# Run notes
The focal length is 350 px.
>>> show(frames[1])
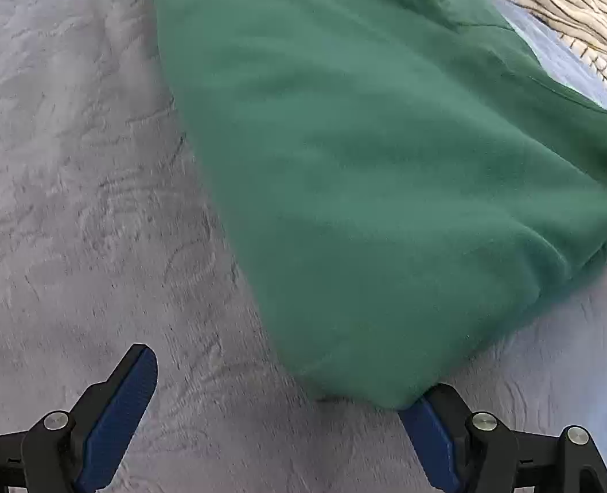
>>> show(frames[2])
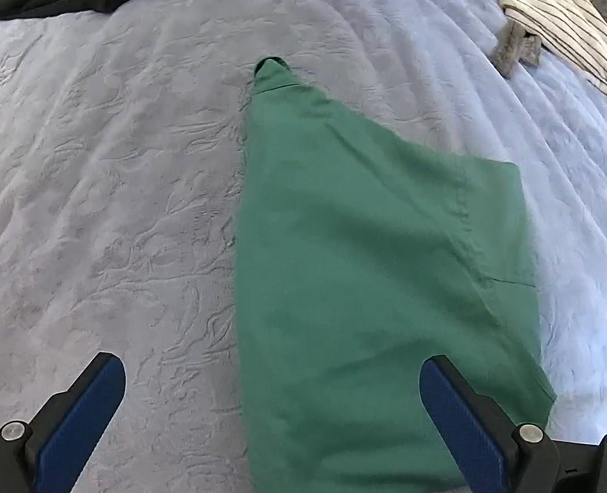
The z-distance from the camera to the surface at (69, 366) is 262 mm.
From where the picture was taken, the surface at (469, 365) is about 245 mm away.
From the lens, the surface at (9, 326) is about 263 mm away.
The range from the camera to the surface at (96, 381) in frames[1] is 127 mm.
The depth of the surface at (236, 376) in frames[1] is 146 mm.
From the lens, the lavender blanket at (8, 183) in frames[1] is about 155 mm away.
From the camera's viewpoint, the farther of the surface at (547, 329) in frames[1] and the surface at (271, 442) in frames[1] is the surface at (547, 329) in frames[1].
